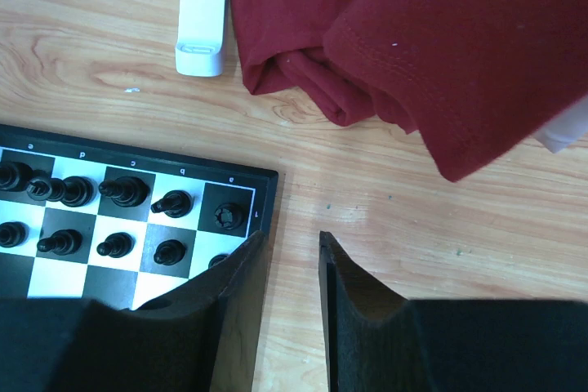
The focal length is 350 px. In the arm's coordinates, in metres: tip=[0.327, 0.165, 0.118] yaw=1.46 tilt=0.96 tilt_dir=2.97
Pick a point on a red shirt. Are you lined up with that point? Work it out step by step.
Red shirt: pixel (469, 74)
Where the gripper would land, going straight down: (285, 233)
Gap right in the picture ≈ 0.055 m
Gap up in the picture ≈ 0.055 m
Picture right, in the arm's axes = (cos(yaw), sin(yaw)) = (cos(1.46), sin(1.46)) = (0.111, 0.994)
Picture up, in the arm's axes = (-sin(yaw), cos(yaw)) = (-0.994, 0.111)
Move = gap right × picture right + gap up × picture up = 0.055 × (0.111, 0.994) + 0.055 × (-0.994, 0.111) = (-0.049, 0.061) m
New position = tip + move = (0.327, 0.165) + (-0.049, 0.061) = (0.278, 0.226) m
Length of the move = √((-0.049)² + 0.061²) = 0.078 m
Lined up (within 0.02 m)? 0.078 ≥ 0.02, so no
